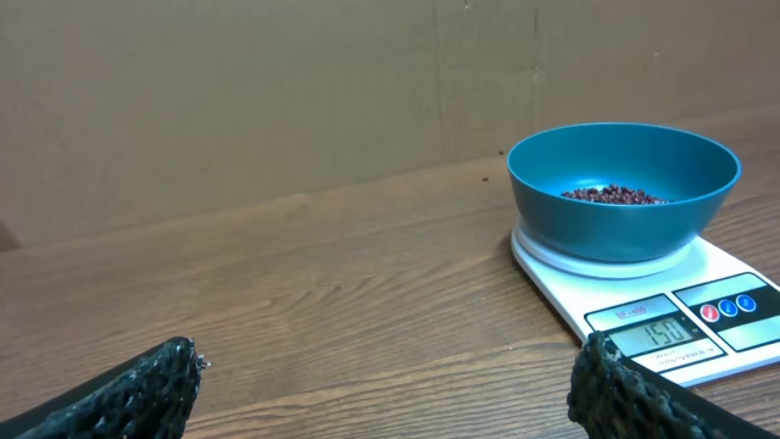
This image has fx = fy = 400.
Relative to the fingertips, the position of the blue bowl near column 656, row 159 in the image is higher.
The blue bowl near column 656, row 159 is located 38.3 cm from the end effector's fingertips.
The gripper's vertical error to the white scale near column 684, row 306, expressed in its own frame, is 11.0 cm down.
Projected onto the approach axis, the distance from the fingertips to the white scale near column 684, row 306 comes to 15.9 cm.
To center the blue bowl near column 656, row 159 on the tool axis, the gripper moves 24.9 cm right and 3.9 cm down.
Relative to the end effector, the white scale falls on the right.
